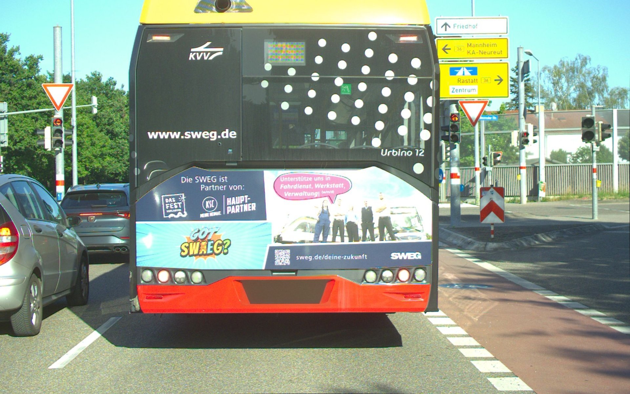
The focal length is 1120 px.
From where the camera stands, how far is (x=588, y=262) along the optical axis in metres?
19.6

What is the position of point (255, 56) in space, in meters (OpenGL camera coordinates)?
(-0.46, 1.09, -9.01)

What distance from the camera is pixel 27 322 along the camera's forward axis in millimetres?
10638

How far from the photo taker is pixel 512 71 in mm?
30645

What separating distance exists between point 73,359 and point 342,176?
2729 millimetres

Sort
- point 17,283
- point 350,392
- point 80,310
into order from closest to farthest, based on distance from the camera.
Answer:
point 350,392 < point 17,283 < point 80,310

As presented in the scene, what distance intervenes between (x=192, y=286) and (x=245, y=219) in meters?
0.69

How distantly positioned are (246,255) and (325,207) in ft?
2.45

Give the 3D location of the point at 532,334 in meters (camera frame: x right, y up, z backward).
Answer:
(2.12, -1.36, -10.90)

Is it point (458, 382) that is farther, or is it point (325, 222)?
point (325, 222)

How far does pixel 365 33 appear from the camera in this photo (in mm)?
9047

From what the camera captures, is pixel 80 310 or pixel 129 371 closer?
pixel 129 371

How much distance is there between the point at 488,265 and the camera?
62.5ft

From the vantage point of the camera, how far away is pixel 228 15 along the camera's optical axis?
9360 mm

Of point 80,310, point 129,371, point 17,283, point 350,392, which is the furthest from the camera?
point 80,310

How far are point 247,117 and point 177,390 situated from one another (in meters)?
2.26

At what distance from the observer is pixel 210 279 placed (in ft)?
30.0

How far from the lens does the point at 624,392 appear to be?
26.8 feet

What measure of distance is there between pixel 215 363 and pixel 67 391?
4.76 feet

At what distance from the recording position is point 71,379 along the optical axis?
8581 mm

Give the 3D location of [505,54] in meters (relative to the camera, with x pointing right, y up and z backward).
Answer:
(5.25, 3.76, -30.64)

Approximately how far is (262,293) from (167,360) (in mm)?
993
